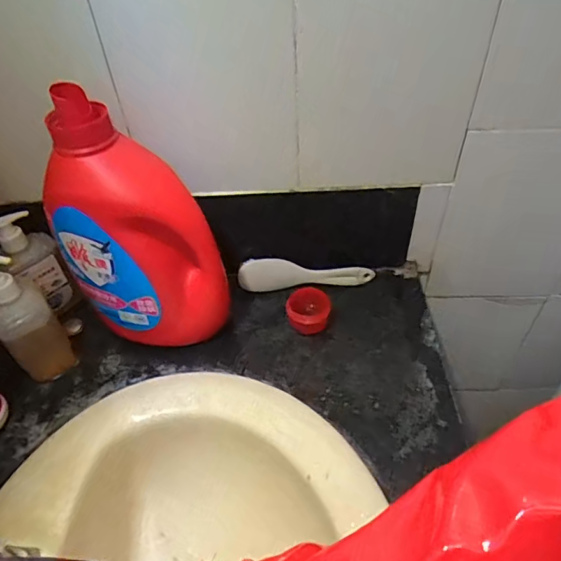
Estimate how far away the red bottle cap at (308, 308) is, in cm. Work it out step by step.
Edges: (307, 286), (307, 335)
Actual size parallel to the image plane ≈ 6.5 cm
Size in pixels = 335 - 286 = 49 px
Focal length ≈ 470 px
Distance from the camera = focal length × actual size / size in pixels = 470 × 6.5 / 49 = 62.3 cm
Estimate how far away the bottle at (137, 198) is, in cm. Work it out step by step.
Edges: (57, 81), (187, 344)
Actual size parallel to the image plane ≈ 33.1 cm
Size in pixels = √((187 - 57)² + (344 - 81)²) = 293 px
Distance from the camera = focal length × actual size / size in pixels = 470 × 33.1 / 293 = 53.1 cm
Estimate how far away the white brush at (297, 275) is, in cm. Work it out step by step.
Edges: (238, 275), (375, 275)
Actual size parallel to the image plane ≈ 19.8 cm
Size in pixels = 375 - 238 = 137 px
Distance from the camera = focal length × actual size / size in pixels = 470 × 19.8 / 137 = 67.9 cm
